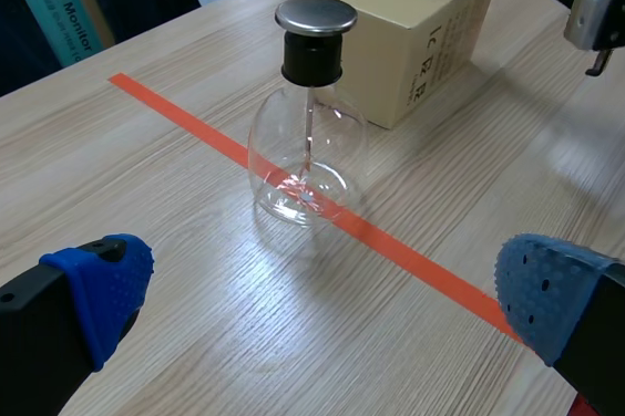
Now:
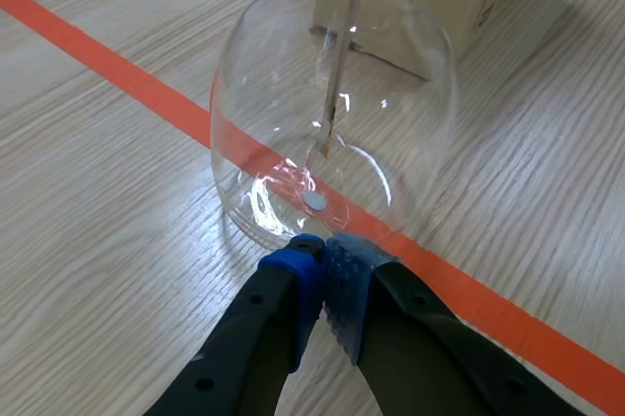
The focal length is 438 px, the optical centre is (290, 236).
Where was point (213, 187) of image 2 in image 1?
[250, 189]
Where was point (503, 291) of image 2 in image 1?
[407, 242]
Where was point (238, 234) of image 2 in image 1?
[263, 212]
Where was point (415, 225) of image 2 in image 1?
[362, 209]
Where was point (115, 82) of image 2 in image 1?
[195, 134]
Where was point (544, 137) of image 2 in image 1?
[453, 160]
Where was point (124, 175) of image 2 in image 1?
[201, 183]
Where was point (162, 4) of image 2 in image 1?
[222, 86]
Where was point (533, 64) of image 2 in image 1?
[456, 116]
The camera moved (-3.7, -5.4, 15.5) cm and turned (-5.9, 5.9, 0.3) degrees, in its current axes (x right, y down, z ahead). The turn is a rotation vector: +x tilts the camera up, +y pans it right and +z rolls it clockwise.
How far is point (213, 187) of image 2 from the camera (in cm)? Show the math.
Match in image 1: (250, 189)
Lens distortion: small
Corrected for the turn = (250, 189) rotated by (5.9, -5.9, -0.3) degrees = (202, 142)
Disparity in y = 142 - 187 = -45 px
Pixels from centre = 142 - 236 = -94 px
Depth = (focal length * move down - pixels from centre * move ahead) / disparity = (438 * (-5.4) - (-94) * 15.5) / (-45) = (-2365.2 - (-1457)) / (-45) = -908.2 / (-45) = 20.2 cm
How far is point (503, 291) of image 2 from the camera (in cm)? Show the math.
Match in image 1: (407, 242)
Lens distortion: small
Corrected for the turn = (407, 242) rotated by (5.9, -5.9, -0.3) degrees = (360, 197)
Disparity in x = 360 - 503 = -143 px
Pixels from centre = 360 - 290 = 70 px
Depth = (focal length * move right - pixels from centre * move ahead) / disparity = (438 * (-3.7) - 70 * 15.5) / (-143) = (-1620.6 - 1085) / (-143) = -2705.6 / (-143) = 18.9 cm
